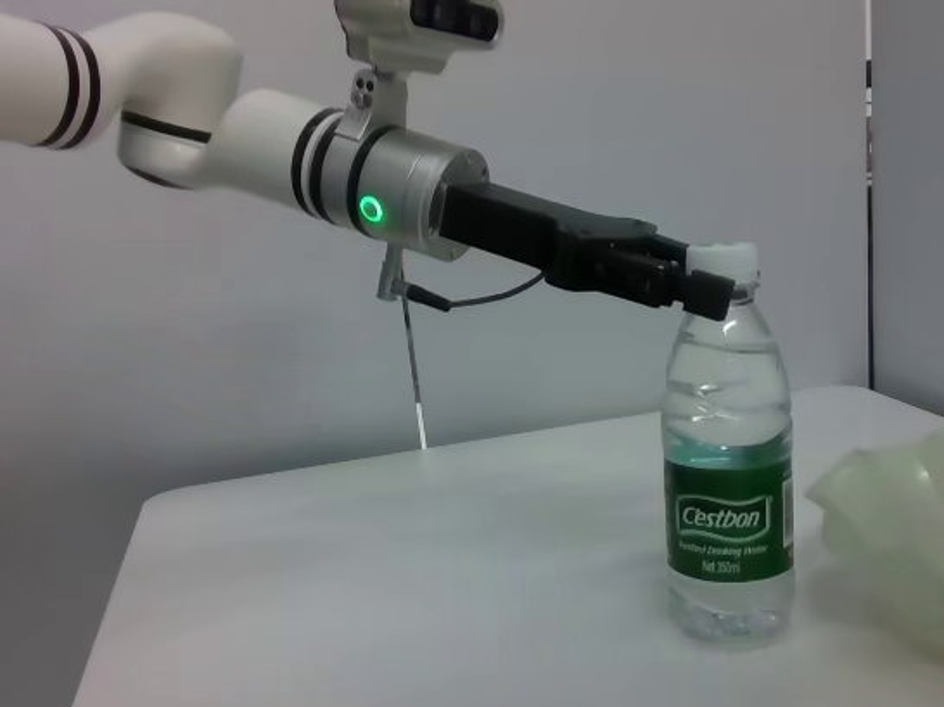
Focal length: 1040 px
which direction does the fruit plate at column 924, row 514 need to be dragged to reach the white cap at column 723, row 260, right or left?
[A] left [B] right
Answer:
[A]
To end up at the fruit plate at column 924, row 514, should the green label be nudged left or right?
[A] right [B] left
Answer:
[A]
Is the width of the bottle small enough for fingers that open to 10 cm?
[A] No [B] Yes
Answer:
[B]
